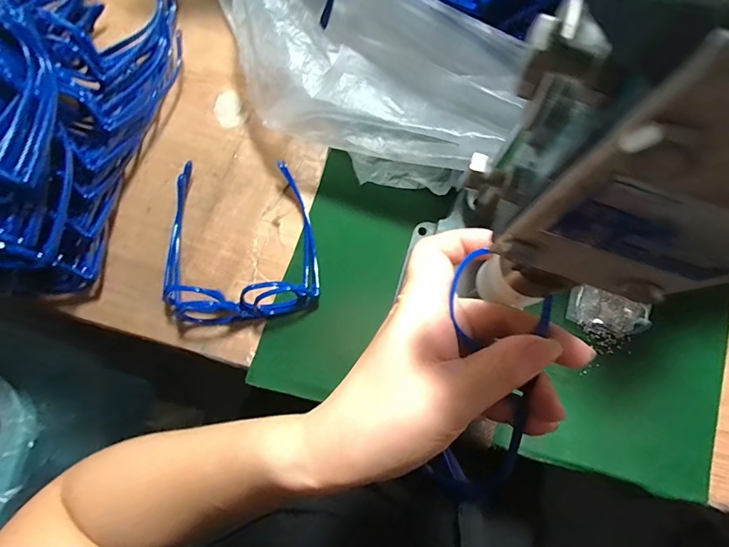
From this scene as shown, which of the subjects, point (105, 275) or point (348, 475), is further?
point (105, 275)

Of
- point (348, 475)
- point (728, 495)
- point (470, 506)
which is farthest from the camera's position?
point (470, 506)

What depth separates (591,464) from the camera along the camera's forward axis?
34.8 cm

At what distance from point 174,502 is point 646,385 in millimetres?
384

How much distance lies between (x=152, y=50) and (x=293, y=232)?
0.721 feet

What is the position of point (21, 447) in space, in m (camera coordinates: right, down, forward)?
(-0.372, 0.190, 0.498)

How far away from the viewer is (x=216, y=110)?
437mm

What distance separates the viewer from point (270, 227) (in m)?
0.41

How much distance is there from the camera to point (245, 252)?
405 millimetres

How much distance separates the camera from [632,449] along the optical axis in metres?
0.35

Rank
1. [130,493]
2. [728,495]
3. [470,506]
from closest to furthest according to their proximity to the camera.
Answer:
[130,493] → [728,495] → [470,506]

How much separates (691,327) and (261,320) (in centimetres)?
40.4

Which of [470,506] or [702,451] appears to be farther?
[470,506]

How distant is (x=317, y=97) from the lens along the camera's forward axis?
341 millimetres

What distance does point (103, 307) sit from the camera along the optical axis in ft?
1.33

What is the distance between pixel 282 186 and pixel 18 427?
1.289ft

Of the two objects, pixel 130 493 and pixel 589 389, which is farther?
pixel 589 389

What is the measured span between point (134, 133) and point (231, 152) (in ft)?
0.28

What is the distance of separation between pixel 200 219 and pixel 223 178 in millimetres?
45

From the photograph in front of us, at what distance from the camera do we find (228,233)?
1.347 ft

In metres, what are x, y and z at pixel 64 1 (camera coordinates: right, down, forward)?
(-0.286, -0.262, 0.434)

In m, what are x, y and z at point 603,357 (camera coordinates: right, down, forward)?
(0.225, 0.079, 0.363)

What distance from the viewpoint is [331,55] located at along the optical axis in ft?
1.15
